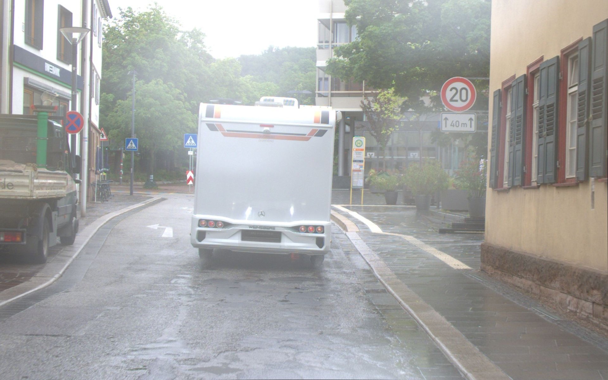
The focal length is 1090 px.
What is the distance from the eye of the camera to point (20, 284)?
1522cm

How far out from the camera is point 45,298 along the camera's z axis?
12.4m

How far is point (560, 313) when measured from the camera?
1199 cm

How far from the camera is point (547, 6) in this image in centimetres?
1411

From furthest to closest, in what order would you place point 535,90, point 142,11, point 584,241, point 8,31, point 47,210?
point 142,11, point 8,31, point 535,90, point 47,210, point 584,241

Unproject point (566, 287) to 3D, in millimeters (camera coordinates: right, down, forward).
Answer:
(3008, 1141, 12312)

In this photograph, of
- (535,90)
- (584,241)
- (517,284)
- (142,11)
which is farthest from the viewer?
(142,11)

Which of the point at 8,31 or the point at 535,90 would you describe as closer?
the point at 535,90

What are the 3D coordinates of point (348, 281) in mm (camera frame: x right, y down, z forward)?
(711, 1432, 16448)

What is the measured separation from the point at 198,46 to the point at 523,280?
6420 cm

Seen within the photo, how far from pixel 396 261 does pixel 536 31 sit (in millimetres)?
6167

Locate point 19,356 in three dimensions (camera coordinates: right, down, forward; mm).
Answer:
(-2291, 1374, 8807)

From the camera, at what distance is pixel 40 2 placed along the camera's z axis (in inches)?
1322

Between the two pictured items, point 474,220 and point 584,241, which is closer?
point 584,241

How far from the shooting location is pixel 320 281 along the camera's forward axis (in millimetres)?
16868

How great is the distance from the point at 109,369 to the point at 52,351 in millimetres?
1015

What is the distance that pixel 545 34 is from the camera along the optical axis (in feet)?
46.8

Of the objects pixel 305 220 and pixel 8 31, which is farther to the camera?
pixel 8 31

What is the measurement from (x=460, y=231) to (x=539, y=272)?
51.8 feet

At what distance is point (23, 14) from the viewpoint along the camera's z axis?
30.8 m

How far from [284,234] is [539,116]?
15.0ft

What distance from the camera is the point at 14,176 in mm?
15080

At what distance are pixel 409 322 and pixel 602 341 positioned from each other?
7.86 feet
